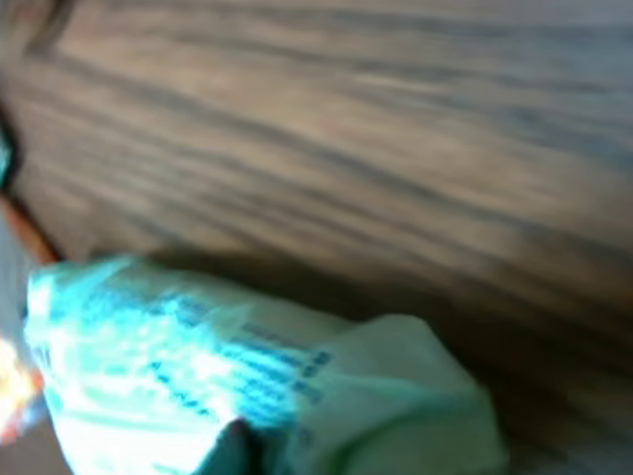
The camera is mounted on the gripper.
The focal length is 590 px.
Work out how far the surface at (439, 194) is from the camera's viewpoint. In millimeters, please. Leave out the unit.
75
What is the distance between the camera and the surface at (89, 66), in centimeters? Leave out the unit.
11.2
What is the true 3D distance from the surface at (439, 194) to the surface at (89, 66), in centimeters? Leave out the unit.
7.4
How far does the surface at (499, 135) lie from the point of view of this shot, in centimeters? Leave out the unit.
6.6
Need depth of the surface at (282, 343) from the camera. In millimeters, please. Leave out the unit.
88
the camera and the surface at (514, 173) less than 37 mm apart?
Nope
